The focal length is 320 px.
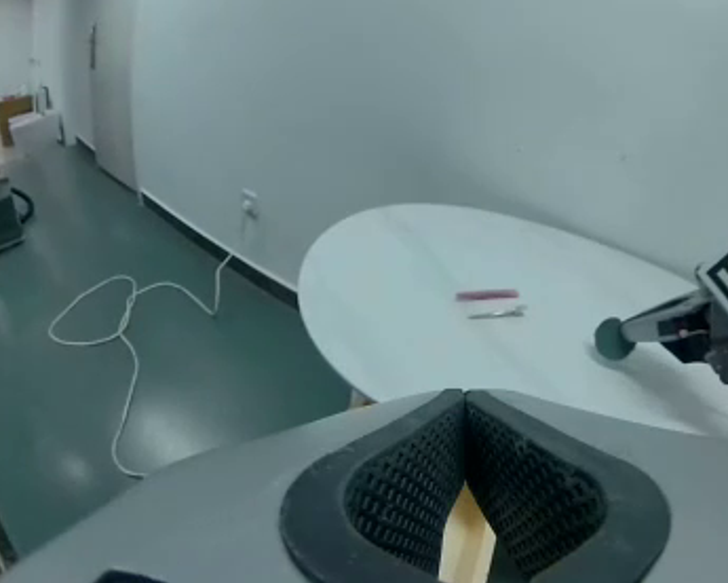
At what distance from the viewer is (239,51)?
3.261 feet

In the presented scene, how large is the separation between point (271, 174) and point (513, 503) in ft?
4.152

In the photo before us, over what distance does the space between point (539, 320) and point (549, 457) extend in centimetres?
40.3

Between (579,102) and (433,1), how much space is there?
1.451ft

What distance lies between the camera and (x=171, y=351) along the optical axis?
3.989 ft

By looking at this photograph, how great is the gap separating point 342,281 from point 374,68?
0.663 metres

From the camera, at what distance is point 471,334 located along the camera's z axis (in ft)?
1.253

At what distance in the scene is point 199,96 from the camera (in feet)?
4.042

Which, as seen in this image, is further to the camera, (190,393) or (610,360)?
(190,393)

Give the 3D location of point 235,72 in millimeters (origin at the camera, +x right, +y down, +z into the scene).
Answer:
(-534, -788, 1052)

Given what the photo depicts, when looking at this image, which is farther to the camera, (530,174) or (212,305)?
(212,305)

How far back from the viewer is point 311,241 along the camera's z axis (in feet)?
4.002

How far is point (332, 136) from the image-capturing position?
93.5cm

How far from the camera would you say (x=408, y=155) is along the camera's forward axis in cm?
82.1

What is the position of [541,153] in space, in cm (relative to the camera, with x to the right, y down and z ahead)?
(40.6, -32.2, 61.8)

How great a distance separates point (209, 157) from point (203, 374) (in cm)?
90.4

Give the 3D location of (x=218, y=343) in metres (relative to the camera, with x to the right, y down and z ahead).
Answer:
(-0.569, 0.208, 1.277)

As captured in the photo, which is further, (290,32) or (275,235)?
(275,235)

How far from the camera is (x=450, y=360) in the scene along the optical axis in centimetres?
35.1

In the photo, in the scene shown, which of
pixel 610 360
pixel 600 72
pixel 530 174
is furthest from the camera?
pixel 530 174

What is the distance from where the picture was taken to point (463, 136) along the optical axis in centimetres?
70.7

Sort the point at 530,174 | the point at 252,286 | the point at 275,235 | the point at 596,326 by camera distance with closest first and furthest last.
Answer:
the point at 596,326 < the point at 530,174 < the point at 275,235 < the point at 252,286

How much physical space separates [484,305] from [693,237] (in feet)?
2.002
